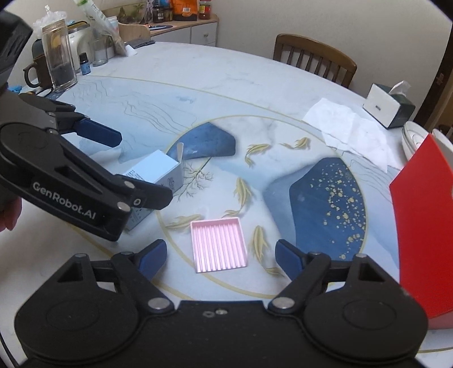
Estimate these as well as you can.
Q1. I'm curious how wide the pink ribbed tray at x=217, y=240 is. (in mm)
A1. About 44 mm

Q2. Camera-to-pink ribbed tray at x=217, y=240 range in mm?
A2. About 175 mm

